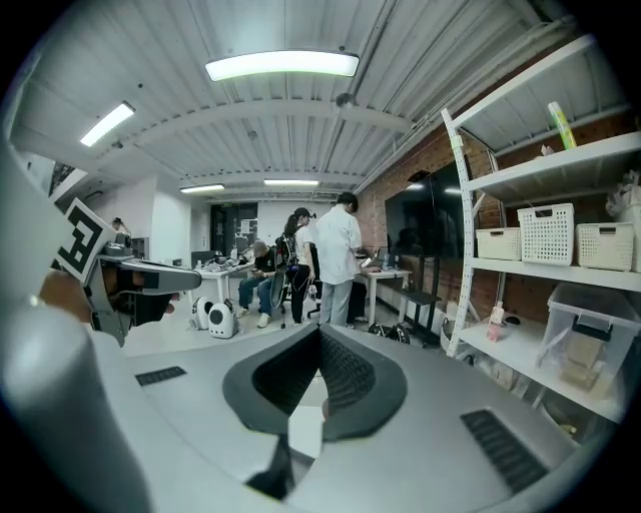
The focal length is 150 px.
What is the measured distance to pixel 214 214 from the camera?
447.3 cm

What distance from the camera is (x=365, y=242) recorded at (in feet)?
11.933

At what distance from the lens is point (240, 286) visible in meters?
2.153

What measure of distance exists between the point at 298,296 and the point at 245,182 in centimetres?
379.1

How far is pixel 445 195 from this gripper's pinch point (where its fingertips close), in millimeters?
1391

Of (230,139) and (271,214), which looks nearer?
(230,139)

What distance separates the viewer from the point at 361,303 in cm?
210.8

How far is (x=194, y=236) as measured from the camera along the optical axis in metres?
4.085

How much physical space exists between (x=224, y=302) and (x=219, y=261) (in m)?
0.642

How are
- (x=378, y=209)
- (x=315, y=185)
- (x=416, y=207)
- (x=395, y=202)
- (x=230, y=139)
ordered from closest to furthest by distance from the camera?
(x=416, y=207) → (x=395, y=202) → (x=230, y=139) → (x=378, y=209) → (x=315, y=185)

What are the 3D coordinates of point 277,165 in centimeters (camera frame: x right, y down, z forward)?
(-106.0, -213.2, 317.4)

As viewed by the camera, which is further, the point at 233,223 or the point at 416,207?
the point at 233,223

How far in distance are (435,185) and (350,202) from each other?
0.826m

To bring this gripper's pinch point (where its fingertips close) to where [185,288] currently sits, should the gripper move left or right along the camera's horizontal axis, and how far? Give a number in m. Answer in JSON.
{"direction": "left", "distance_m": 0.163}

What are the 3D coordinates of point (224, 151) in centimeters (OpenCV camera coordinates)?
(-194.5, -207.5, 233.4)

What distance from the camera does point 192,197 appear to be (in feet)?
12.454

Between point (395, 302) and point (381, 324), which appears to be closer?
point (381, 324)

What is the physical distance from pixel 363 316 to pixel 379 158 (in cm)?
309.2

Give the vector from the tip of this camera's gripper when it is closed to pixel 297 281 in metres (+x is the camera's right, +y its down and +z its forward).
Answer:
(-0.296, 0.248, 1.697)

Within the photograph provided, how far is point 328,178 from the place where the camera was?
11.869ft

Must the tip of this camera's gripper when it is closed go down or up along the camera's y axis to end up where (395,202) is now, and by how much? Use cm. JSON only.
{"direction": "up", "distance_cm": 70.5}

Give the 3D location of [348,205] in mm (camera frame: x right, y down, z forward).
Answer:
(265, -532, 1537)

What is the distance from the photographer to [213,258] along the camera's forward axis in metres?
1.969

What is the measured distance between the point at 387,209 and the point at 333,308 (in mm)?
1432

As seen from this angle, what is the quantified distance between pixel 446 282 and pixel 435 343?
707 mm

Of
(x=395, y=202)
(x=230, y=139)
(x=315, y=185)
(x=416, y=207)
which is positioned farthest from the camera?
(x=315, y=185)

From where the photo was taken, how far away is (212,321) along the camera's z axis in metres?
1.483
